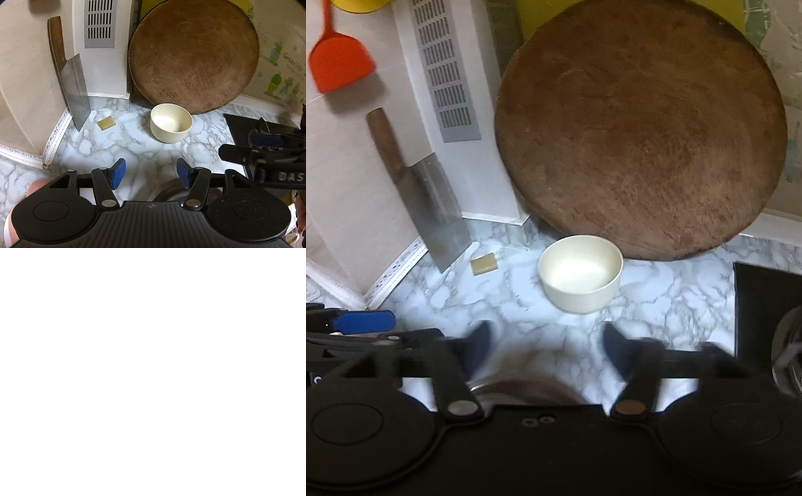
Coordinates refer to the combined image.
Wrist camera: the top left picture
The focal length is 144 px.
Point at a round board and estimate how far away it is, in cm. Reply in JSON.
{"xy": [193, 57], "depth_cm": 32.0}
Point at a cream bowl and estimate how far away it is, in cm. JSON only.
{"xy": [171, 123], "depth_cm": 43.6}
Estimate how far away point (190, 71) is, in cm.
35.3
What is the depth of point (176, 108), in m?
0.41
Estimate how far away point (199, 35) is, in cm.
27.3
